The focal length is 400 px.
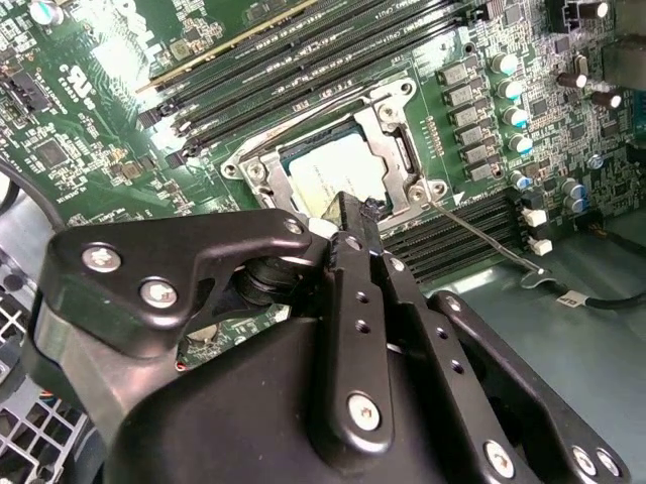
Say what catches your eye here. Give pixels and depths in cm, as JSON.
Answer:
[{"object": "cpu cover", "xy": [396, 130], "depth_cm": 19.5}, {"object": "thin locking lever", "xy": [487, 239], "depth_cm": 22.8}]

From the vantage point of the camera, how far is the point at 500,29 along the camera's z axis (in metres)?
0.178

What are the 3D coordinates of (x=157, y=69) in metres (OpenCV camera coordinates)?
(-0.073, -0.076, 0.177)

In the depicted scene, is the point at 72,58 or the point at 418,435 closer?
the point at 418,435

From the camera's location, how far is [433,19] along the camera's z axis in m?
0.172

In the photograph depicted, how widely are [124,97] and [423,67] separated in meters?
0.138

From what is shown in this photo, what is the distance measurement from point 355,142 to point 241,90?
0.058 meters

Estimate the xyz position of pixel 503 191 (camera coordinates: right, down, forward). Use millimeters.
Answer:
(98, -26, 215)

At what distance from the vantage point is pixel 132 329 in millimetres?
67

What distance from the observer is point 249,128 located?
191mm

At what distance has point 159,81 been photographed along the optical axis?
0.179m

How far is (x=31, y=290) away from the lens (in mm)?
244

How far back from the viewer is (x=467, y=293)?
0.239 m

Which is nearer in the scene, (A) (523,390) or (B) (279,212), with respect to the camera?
(A) (523,390)

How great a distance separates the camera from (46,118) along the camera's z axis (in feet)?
0.605

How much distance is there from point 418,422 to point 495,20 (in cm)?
17.6

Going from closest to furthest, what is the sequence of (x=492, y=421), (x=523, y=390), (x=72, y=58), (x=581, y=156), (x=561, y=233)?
(x=492, y=421) → (x=523, y=390) → (x=72, y=58) → (x=581, y=156) → (x=561, y=233)

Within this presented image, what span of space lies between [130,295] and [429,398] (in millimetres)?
60
